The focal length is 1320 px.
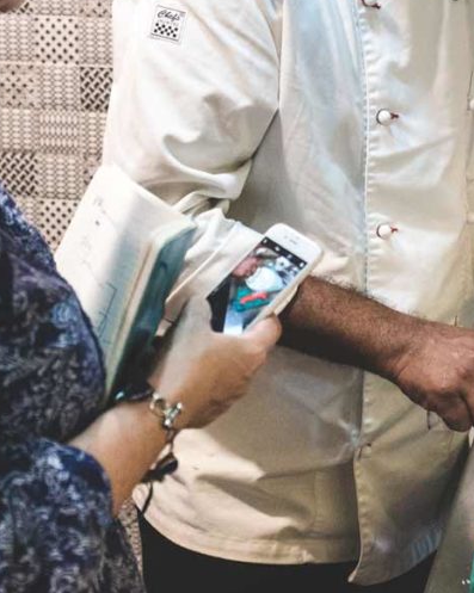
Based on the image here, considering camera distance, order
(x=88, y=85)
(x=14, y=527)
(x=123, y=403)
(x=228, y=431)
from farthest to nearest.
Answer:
(x=88, y=85) > (x=228, y=431) > (x=123, y=403) > (x=14, y=527)

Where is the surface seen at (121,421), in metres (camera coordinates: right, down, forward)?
(-0.09, 0.09, 1.00)

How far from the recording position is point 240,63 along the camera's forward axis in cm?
148

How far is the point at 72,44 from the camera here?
8.36 ft

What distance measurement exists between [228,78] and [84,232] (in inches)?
15.9

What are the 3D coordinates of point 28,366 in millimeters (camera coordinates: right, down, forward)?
(-148, 50, 936)

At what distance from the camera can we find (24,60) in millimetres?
2577

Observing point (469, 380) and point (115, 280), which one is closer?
point (115, 280)

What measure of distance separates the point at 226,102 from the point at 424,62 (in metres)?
0.29

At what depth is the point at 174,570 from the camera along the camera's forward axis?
174 cm

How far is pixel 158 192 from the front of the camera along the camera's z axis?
1.49 meters

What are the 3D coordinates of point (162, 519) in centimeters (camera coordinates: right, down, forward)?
(-10, 29, 173)

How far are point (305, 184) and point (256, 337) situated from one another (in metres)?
0.49

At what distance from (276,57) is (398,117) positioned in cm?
17

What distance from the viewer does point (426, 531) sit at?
1726 mm

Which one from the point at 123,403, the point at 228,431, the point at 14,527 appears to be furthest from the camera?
the point at 228,431

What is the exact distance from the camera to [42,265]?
996 mm

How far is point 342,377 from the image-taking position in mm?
1614

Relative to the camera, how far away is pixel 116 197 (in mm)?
1108

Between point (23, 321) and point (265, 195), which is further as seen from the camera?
point (265, 195)

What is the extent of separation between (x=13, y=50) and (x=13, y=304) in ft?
5.73

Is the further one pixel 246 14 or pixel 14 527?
pixel 246 14

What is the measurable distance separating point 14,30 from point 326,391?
4.16 ft
